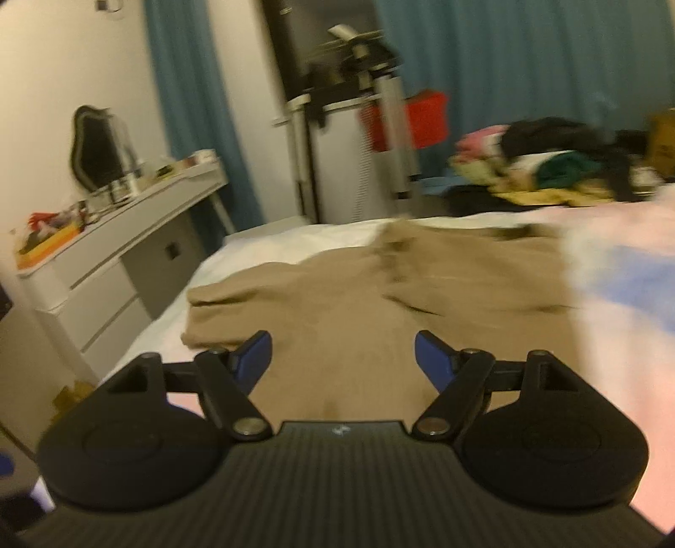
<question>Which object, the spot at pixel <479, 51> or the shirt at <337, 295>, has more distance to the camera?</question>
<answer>The spot at pixel <479, 51> is more distant.</answer>
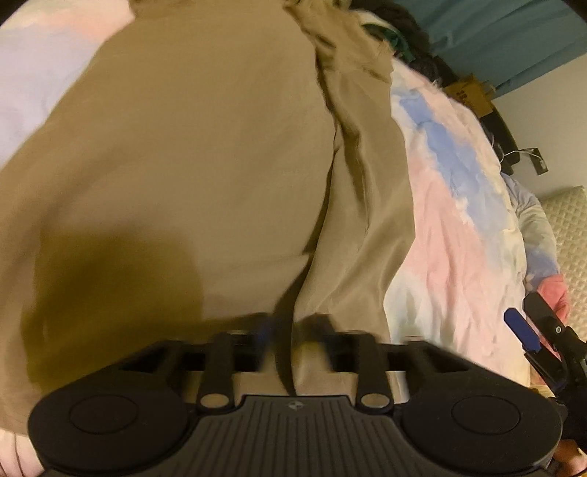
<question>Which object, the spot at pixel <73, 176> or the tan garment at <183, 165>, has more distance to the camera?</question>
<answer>The tan garment at <183, 165> is more distant.</answer>
